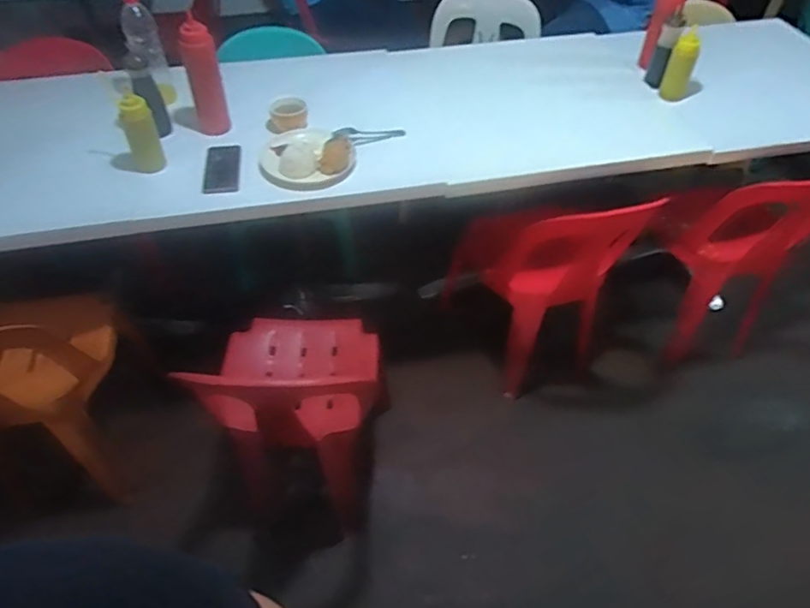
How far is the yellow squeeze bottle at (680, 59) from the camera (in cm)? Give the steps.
Opposite edges: (694, 26), (669, 101)
True size ≈ 22.2 cm
Apparent size = √((694 − 669)² + (101 − 26)²) = 79 px
Focal length ≈ 590 px
Depth = focal length × true size / apparent size = 590 × 22.2 / 79 = 165.8 cm
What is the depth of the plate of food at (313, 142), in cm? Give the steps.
Opposite edges: (258, 165), (355, 153)
True size ≈ 23.5 cm
Apparent size = √((355 − 258)² + (165 − 153)²) = 98 px
Depth = focal length × true size / apparent size = 590 × 23.5 / 98 = 141.5 cm
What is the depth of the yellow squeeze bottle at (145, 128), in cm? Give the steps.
Opposite edges: (127, 93), (154, 173)
True size ≈ 18.5 cm
Apparent size = √((154 − 127)² + (173 − 93)²) = 84 px
Depth = focal length × true size / apparent size = 590 × 18.5 / 84 = 129.9 cm
